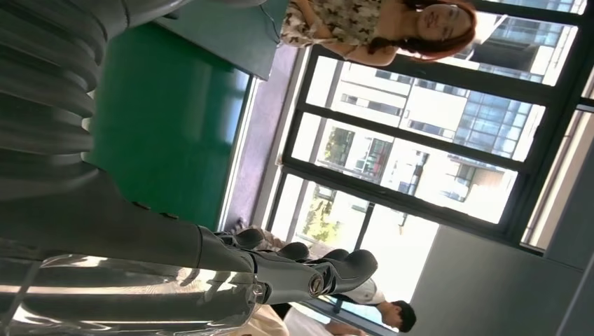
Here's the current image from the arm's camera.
**Along the viewing direction, how far away is the spot at column 106, row 88?**
39 centimeters

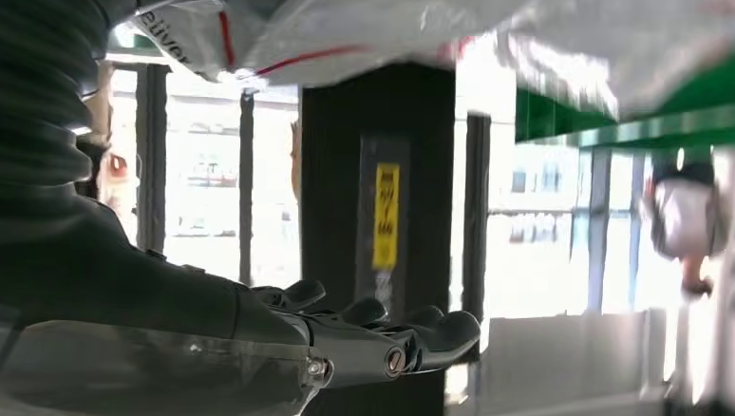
**Along the viewing direction, how far away is the spot at column 438, row 412?**
37 centimeters

